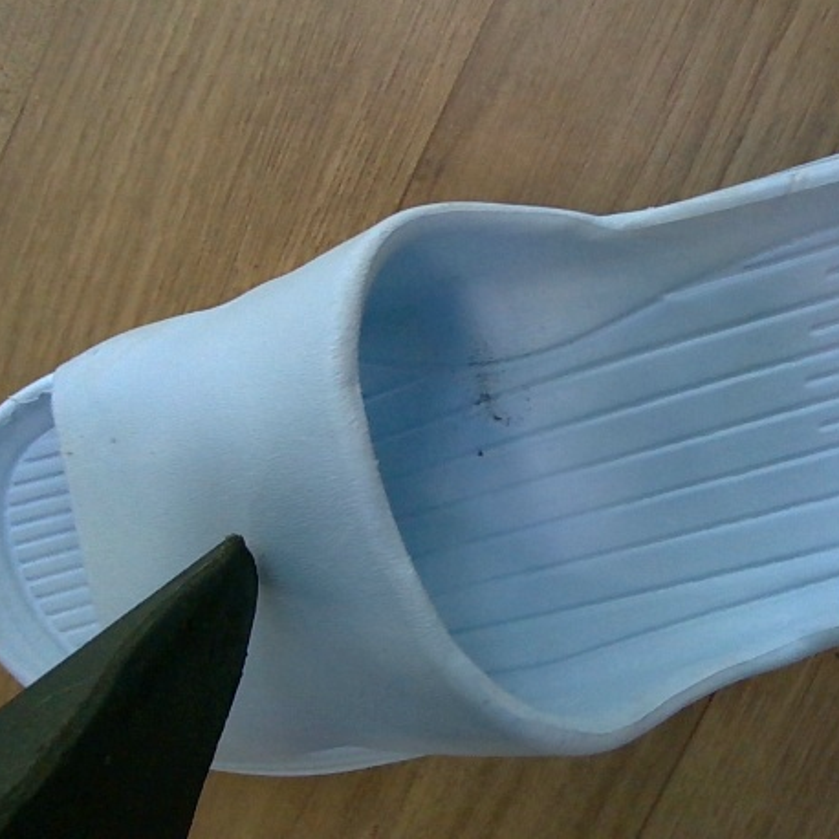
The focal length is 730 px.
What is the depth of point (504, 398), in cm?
14.3
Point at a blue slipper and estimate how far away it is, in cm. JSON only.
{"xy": [627, 453], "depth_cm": 13.9}
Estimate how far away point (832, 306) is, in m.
0.133
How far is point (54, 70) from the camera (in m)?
0.181
